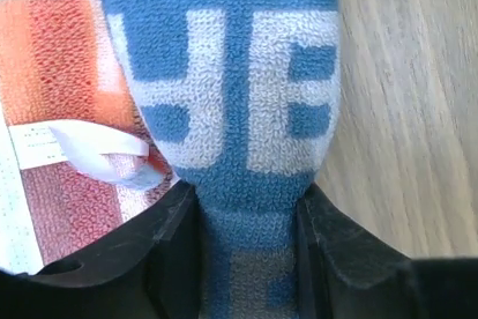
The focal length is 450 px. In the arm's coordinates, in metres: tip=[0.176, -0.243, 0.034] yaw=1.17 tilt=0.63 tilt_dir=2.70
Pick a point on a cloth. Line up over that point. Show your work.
Cloth: pixel (222, 5)
Spot straight below the gripper: (250, 179)
Error right in the picture: about -0.005 m
Error up in the picture: about 0.055 m
Picture right, in the arm's axes = (cos(yaw), sin(yaw)) = (cos(1.17), sin(1.17)) = (0.390, 0.921)
Picture up, in the arm's axes = (-sin(yaw), cos(yaw)) = (-0.921, 0.390)
Move = error right * picture right + error up * picture up = -0.005 * (0.390, 0.921) + 0.055 * (-0.921, 0.390) = (-0.053, 0.017) m
New position = tip + move = (0.176, -0.243) + (-0.053, 0.017) = (0.123, -0.226) m
Distance to move = sqrt((-0.053)^2 + 0.017^2) = 0.056 m
Lined up already (within 0.02 m)? 0.056 >= 0.02, so no
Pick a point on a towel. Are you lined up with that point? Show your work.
Towel: pixel (29, 60)
Spot straight below the gripper: (250, 179)
Error right in the picture: about -0.064 m
Error up in the picture: about 0.040 m
Picture right, in the arm's axes = (cos(yaw), sin(yaw)) = (cos(1.17), sin(1.17)) = (0.390, 0.921)
Picture up, in the arm's axes = (-sin(yaw), cos(yaw)) = (-0.921, 0.390)
Move = error right * picture right + error up * picture up = -0.064 * (0.390, 0.921) + 0.040 * (-0.921, 0.390) = (-0.062, -0.043) m
New position = tip + move = (0.176, -0.243) + (-0.062, -0.043) = (0.114, -0.286) m
Distance to move = sqrt((-0.062)^2 + (-0.043)^2) = 0.075 m
Lined up (within 0.02 m)? 0.075 >= 0.02, so no
